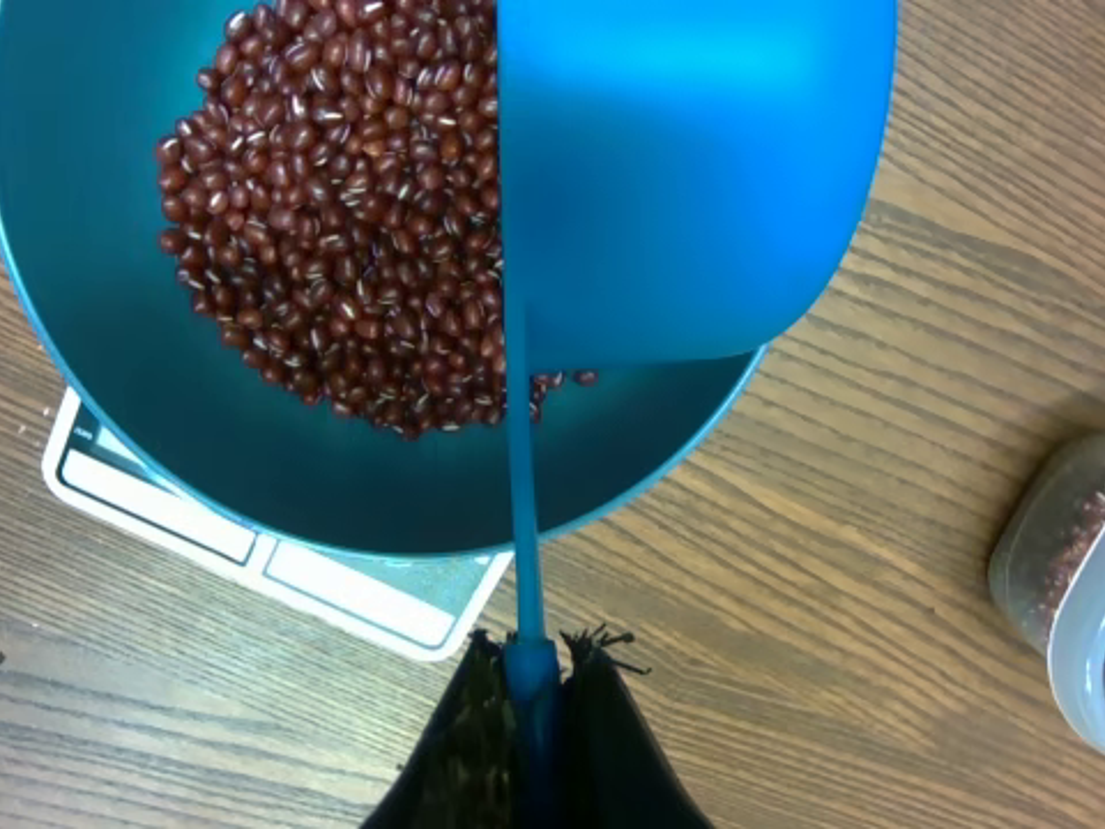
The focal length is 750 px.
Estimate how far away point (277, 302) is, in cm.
20.3
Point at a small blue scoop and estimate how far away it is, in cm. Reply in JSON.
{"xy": [696, 107], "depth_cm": 8.1}
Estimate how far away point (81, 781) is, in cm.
28.2
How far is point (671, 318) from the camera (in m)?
0.094
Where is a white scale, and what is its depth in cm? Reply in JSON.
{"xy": [406, 602], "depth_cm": 26.0}
